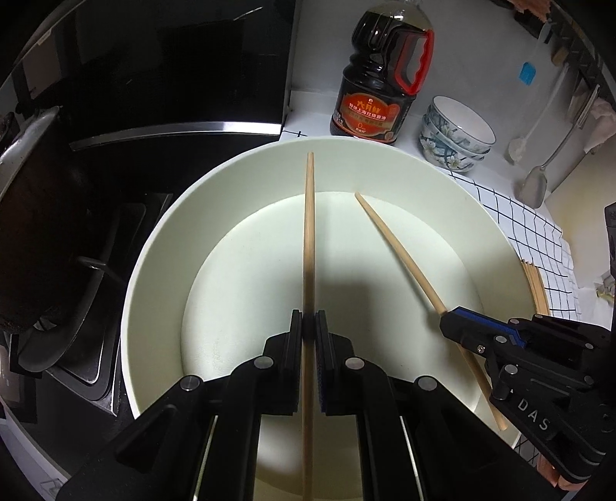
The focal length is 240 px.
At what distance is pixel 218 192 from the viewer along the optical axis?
14.8 cm

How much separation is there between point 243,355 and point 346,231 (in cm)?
12.7

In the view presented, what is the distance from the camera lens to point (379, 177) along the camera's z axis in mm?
202

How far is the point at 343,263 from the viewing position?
0.18 meters

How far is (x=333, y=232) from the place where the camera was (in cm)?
19.5

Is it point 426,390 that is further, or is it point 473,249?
point 473,249

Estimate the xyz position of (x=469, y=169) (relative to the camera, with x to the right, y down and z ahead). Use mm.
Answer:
(250, -137, 285)

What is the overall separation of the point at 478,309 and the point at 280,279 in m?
0.19

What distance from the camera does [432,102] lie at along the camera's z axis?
0.25m

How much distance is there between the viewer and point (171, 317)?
13.1 cm

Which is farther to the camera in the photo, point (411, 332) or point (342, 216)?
point (342, 216)

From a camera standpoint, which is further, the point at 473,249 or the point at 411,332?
the point at 473,249

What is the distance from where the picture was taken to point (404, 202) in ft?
0.70

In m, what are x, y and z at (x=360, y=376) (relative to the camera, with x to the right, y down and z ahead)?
(0.018, 0.039, 0.070)

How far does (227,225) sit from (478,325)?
186 millimetres

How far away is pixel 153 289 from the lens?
0.369 ft

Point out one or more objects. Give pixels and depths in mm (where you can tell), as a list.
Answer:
- spatula (535, 185)
- big white bowl (161, 246): 117 mm
- soy sauce bottle (380, 84): 213 mm
- dark pot (27, 231)
- wooden chopstick (308, 239): 177 mm

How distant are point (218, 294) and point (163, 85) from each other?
30.7 cm
